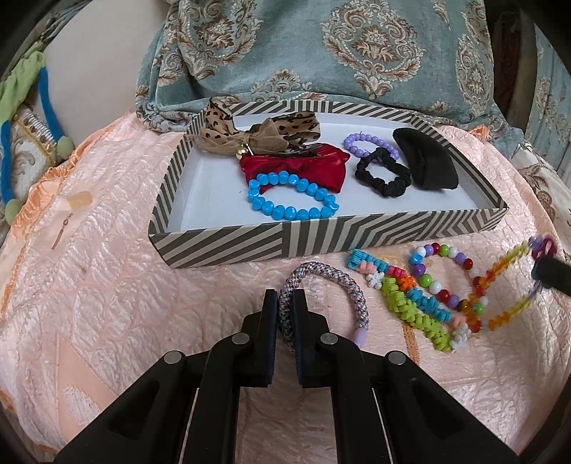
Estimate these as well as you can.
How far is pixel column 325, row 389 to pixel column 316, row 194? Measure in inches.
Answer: I'd say 5.6 inches.
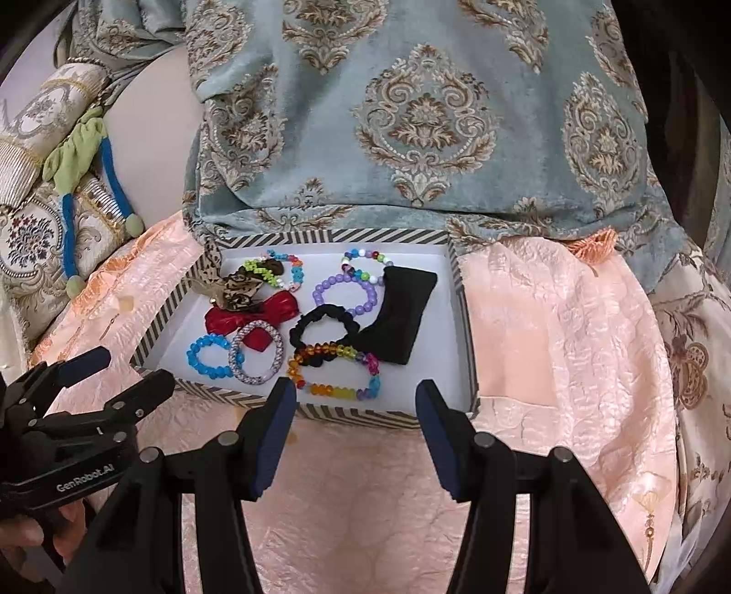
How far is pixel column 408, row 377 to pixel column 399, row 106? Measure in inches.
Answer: I'd say 14.5 inches.
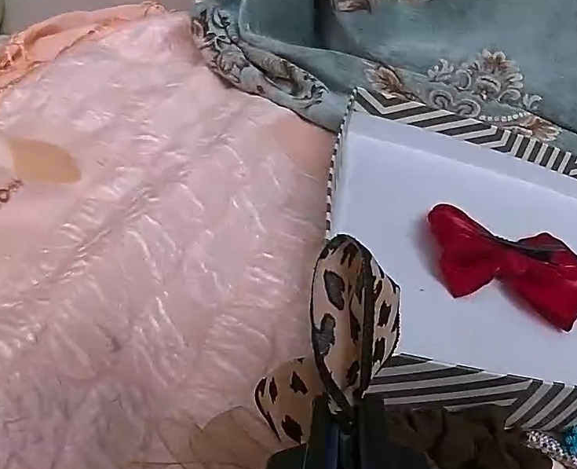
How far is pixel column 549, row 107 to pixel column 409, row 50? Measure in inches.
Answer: I'd say 5.6 inches.
